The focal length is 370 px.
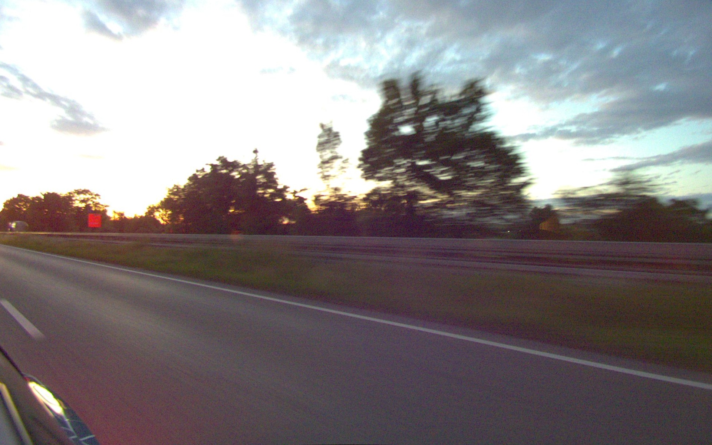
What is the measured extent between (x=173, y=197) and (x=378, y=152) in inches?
1218

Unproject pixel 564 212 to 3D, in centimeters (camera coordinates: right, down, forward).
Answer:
(1059, -43, 1826)

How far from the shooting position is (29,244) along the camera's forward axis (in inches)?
1204

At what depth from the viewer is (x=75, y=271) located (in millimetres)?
13263

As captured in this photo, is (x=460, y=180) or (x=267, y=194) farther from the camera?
(x=267, y=194)

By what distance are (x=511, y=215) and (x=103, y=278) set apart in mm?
18252

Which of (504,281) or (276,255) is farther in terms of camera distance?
(276,255)

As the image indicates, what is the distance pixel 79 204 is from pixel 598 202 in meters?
88.3

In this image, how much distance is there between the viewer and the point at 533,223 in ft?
62.9

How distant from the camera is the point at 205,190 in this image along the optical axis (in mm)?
37145

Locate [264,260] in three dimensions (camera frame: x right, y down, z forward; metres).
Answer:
(-2.51, 1.11, 10.79)

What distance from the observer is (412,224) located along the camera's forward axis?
23632 millimetres

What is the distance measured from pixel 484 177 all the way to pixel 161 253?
637 inches

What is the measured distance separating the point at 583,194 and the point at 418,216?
8803 millimetres

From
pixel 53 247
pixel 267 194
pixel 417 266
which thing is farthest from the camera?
pixel 267 194

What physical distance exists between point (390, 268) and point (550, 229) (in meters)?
14.1

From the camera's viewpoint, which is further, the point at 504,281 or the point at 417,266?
the point at 417,266

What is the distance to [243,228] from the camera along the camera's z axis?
36.3 metres

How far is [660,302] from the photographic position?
506 cm

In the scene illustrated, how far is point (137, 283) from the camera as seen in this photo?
393 inches

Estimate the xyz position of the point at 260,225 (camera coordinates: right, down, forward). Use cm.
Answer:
(-838, 37, 3455)

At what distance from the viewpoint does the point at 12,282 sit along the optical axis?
10.5 metres

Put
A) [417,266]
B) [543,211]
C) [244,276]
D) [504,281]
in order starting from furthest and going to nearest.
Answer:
[543,211], [244,276], [417,266], [504,281]
